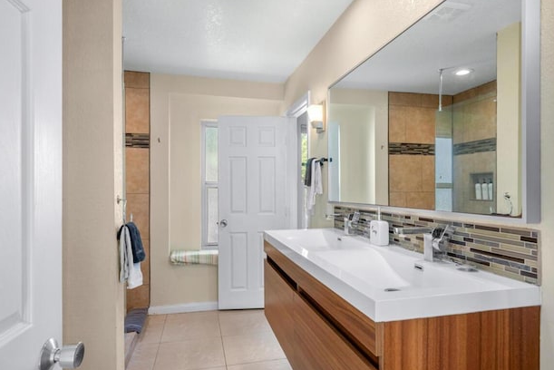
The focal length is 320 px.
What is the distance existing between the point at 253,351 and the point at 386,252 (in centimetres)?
159

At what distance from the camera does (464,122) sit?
1.27 m

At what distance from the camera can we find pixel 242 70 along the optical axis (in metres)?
3.38

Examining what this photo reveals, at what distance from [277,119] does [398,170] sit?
6.82ft

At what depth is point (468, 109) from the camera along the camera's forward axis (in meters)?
1.24

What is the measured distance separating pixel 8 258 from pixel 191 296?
315 cm

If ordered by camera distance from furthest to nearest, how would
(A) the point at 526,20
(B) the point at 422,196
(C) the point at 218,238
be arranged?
1. (C) the point at 218,238
2. (B) the point at 422,196
3. (A) the point at 526,20

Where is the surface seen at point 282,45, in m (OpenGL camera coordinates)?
(0.05, 1.21, -2.79)

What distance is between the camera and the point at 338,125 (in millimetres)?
2335

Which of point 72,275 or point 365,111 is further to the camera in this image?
point 365,111

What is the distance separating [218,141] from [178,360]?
2077 mm

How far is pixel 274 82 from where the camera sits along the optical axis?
376 centimetres

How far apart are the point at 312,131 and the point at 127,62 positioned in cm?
195

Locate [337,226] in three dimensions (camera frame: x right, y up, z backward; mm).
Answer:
(460, -312, -2410)

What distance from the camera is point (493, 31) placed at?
3.75ft

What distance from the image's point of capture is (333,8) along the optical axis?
2.21m

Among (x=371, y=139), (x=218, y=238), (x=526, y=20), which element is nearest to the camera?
(x=526, y=20)

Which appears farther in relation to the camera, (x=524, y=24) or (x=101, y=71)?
(x=101, y=71)

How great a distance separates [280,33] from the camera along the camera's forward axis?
8.38 ft

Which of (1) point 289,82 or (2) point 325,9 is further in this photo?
(1) point 289,82

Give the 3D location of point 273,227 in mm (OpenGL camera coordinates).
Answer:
(-39, -465, -3511)

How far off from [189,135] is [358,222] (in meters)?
2.34

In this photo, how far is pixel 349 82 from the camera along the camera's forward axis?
2.15 m
